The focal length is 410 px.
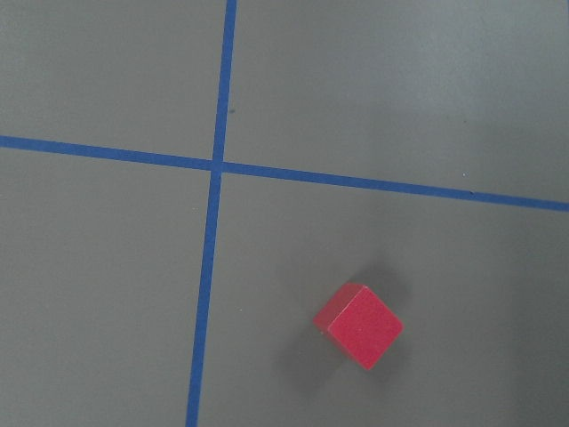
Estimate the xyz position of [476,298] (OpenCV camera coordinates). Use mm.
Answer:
(199, 86, 426)

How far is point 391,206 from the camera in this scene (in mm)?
419

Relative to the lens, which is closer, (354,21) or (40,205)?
(40,205)

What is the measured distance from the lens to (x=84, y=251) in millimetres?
359

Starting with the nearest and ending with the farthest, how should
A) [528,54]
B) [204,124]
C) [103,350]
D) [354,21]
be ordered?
[103,350]
[204,124]
[354,21]
[528,54]

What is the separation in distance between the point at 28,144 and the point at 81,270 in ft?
0.394

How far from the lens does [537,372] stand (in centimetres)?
43.0

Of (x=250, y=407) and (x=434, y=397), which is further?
(x=434, y=397)

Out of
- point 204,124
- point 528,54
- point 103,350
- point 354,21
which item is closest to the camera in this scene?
point 103,350

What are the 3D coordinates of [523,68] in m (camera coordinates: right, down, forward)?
(0.272, -0.168, 0.468)

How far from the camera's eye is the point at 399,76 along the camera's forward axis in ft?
1.432

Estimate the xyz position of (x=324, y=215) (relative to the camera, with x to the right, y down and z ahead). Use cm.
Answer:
(3.9, 0.0, 40.4)

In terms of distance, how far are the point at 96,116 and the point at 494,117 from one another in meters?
0.410

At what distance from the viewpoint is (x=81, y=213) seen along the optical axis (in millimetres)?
362

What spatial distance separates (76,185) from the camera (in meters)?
0.364

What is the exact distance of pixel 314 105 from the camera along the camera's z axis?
1.360ft

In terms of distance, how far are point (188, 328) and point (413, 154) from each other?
0.923ft

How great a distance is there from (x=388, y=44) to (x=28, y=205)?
1.259 feet

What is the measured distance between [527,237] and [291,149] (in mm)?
274

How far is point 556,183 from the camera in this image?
18.09 inches

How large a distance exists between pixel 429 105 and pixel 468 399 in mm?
304

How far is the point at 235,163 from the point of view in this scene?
1.290 feet

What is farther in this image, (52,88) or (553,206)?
(553,206)
